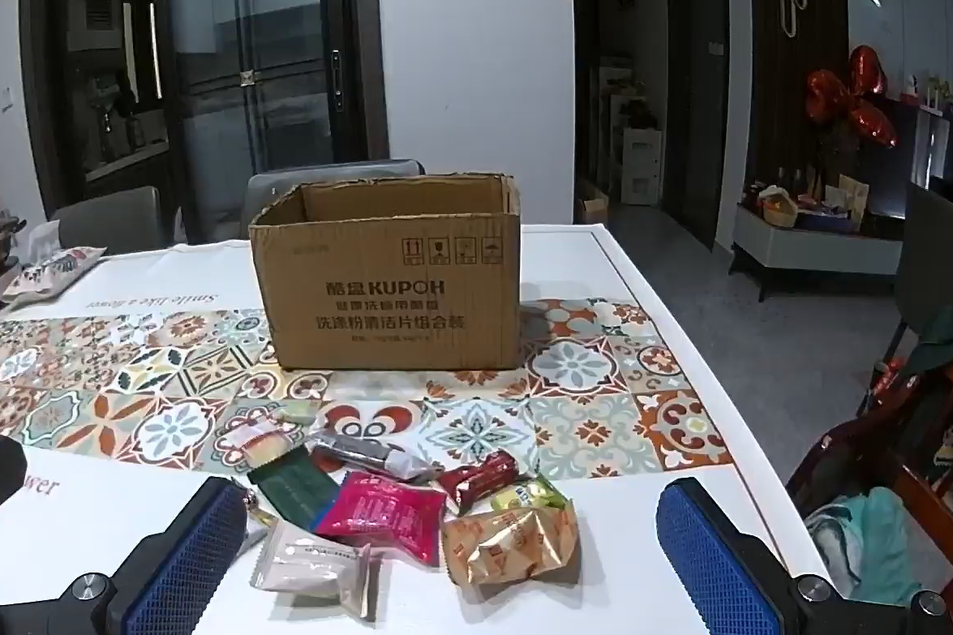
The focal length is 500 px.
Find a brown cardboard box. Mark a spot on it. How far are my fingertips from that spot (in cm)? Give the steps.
Where the fingertips would meet: at (456, 469), depth: about 12.9 cm
Brown cardboard box: at (374, 272), depth: about 41.4 cm
Forward = object depth - fingertip depth = 41.4 - 12.9 = 28.5 cm
Right of the fingertips: about -6.6 cm
Down from the fingertips: about -8.6 cm
Total distance = sqrt(forward^2 + right^2 + down^2) = sqrt(28.5^2 + (-6.6)^2 + (-8.6)^2) = 30.5 cm
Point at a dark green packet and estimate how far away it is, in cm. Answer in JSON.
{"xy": [298, 488], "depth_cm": 32.4}
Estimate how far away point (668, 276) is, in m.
2.391
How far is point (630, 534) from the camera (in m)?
0.289
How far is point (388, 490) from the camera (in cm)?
29.9
